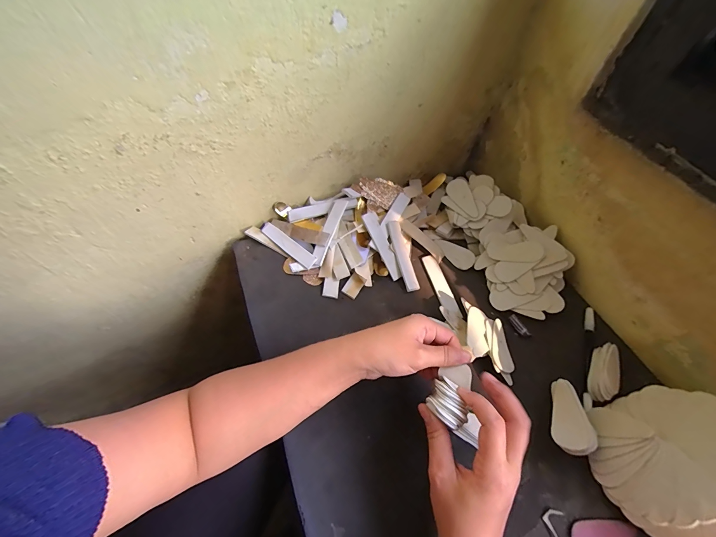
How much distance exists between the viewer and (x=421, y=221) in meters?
0.501

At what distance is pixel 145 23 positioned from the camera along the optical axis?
0.850 feet

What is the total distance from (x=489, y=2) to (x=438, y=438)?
1.579ft

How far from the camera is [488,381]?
0.917ft

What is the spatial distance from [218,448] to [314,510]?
114 millimetres

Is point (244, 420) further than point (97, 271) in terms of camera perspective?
No

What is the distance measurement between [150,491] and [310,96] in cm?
42.3

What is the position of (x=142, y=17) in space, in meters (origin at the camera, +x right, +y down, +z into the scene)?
(-0.178, -0.208, 0.254)

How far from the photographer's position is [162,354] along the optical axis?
658 mm

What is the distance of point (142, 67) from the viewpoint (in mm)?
282

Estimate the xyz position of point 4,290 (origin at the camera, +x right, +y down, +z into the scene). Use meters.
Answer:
(-0.456, 0.028, 0.397)

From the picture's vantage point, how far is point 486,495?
0.237 metres

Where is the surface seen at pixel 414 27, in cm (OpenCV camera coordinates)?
(6.5, -27.6, 35.2)

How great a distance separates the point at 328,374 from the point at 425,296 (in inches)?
7.74

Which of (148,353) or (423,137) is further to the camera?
(148,353)

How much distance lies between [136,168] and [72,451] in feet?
0.915

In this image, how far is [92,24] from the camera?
0.792 ft

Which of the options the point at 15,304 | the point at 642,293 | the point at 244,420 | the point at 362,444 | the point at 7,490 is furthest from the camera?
the point at 15,304

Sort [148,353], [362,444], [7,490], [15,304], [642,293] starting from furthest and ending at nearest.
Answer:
1. [148,353]
2. [15,304]
3. [642,293]
4. [362,444]
5. [7,490]

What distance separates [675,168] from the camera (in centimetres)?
32.3

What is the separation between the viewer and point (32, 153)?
0.297m

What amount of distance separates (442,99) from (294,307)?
36.0 cm

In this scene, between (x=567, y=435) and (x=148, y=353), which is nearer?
(x=567, y=435)
